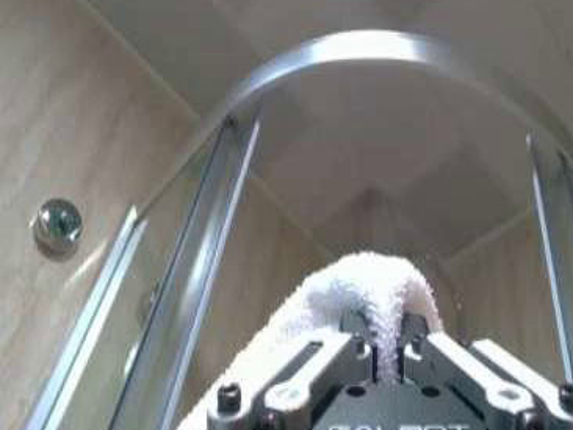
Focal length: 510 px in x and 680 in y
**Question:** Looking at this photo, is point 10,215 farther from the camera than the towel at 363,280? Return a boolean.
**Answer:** True

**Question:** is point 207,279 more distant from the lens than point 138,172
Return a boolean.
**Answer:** False

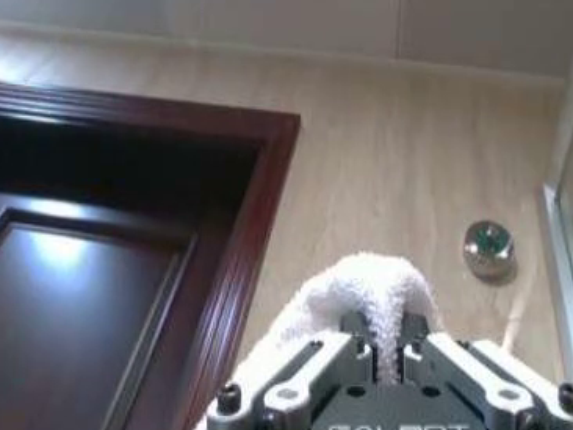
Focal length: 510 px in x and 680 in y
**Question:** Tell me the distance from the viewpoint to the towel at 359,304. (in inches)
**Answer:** 8.2 in.

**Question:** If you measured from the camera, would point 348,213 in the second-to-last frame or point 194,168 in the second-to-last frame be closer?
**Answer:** I'd say point 194,168 in the second-to-last frame.

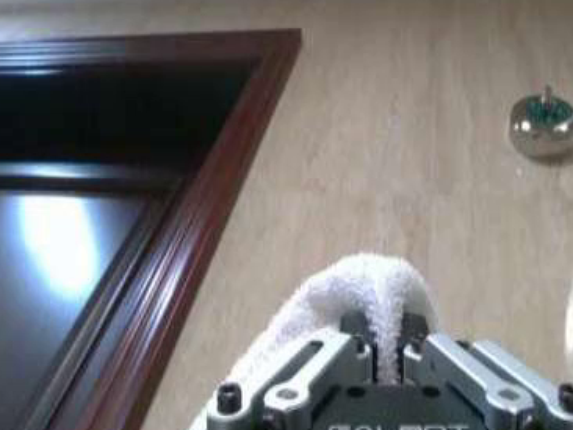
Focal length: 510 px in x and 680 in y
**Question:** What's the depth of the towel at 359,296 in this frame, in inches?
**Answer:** Its depth is about 8.4 in.

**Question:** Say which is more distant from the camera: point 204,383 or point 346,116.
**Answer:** Point 346,116 is further.

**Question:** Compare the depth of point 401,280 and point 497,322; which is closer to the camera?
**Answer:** Point 401,280 is closer to the camera.

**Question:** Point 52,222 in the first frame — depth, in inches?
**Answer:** I'd say 45.5 in.

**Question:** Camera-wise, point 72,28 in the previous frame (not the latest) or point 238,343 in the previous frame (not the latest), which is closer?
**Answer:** Point 238,343 in the previous frame (not the latest) is closer to the camera.

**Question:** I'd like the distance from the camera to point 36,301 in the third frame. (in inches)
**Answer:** I'd say 31.2 in.

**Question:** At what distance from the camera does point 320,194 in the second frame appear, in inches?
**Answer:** It's about 40.4 in away.

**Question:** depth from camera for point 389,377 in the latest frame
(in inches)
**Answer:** The depth is 7.4 in.

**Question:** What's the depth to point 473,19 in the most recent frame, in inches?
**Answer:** Its depth is about 36.2 in.

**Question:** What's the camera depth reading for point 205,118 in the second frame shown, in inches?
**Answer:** Depth: 46.3 in.

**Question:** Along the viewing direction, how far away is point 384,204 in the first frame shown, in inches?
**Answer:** 60.7 in.

